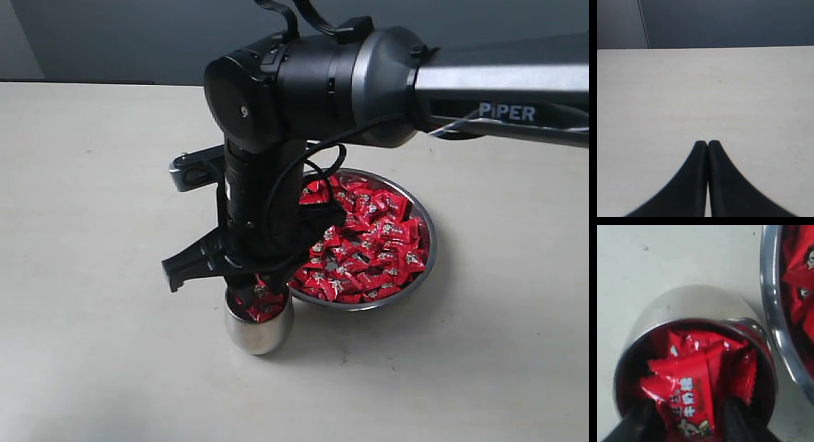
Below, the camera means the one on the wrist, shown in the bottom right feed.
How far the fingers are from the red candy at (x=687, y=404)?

0.7cm

